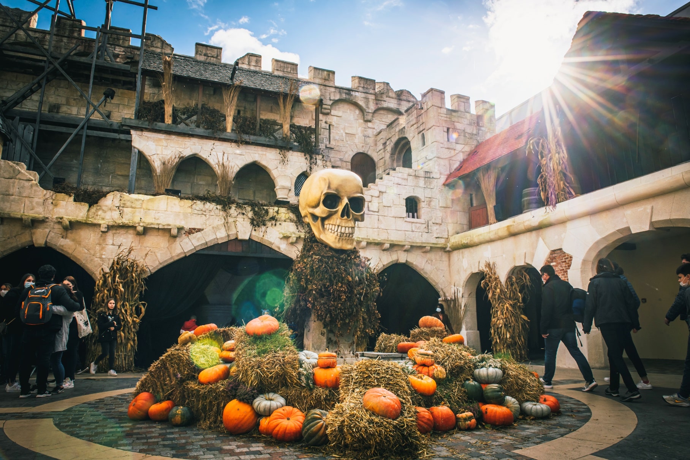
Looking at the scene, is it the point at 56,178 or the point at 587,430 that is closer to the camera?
the point at 587,430

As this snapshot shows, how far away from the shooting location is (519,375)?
4.25m

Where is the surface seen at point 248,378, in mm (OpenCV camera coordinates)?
(-831, 1280, 3686)

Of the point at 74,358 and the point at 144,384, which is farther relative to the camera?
the point at 74,358

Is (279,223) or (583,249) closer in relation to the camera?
(583,249)

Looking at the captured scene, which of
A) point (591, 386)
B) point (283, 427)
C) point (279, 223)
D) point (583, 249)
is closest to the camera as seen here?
point (283, 427)

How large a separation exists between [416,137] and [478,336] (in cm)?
671

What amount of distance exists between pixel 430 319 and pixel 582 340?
415 centimetres

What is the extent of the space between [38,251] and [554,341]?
1035 centimetres

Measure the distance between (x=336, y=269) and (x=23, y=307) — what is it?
3.57m

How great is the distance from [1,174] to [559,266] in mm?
11859

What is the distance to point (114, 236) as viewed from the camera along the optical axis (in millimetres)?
9461

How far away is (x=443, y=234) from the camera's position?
12.7 meters

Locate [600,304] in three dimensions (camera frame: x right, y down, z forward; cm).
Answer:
(288, 84, 482)

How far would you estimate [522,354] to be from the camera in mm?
9578

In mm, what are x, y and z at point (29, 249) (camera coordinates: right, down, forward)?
(-6961, 432, 9422)

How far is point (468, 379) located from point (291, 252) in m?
7.16

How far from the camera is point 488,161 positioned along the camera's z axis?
11242mm

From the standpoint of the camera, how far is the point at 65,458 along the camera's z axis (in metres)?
2.76

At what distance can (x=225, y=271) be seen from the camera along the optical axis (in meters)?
12.7

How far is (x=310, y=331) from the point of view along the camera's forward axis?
531cm

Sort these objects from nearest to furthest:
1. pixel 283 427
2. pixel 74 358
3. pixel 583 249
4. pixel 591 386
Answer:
pixel 283 427 < pixel 591 386 < pixel 74 358 < pixel 583 249

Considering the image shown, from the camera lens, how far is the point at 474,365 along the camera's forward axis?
4230mm
